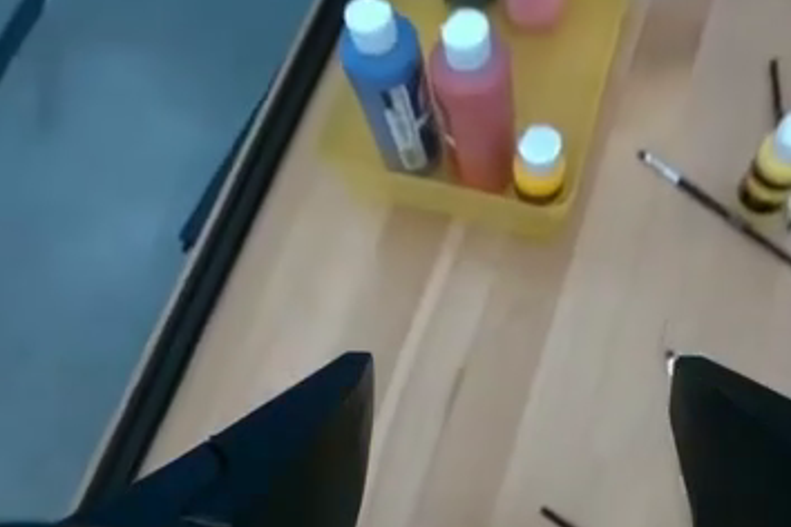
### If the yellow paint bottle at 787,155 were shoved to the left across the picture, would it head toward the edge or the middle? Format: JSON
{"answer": "the middle"}

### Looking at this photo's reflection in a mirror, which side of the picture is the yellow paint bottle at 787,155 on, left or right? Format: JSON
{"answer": "left"}

